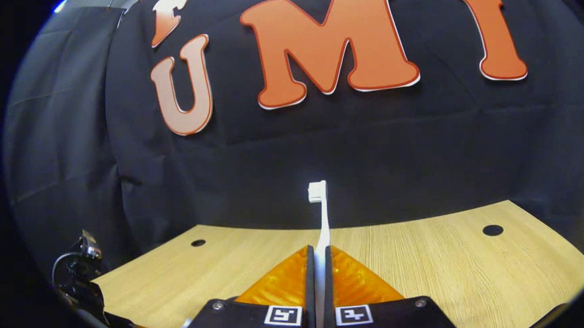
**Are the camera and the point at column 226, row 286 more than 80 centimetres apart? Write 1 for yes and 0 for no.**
0

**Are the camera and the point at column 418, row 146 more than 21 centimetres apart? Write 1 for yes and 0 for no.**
1

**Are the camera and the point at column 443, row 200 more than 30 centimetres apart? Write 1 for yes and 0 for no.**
1

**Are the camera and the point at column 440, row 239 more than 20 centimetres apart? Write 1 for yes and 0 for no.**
1

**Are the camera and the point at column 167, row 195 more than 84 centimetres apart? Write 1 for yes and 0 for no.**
0

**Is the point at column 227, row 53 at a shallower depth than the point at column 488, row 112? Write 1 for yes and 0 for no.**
0

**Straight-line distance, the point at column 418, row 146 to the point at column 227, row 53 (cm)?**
47 centimetres.

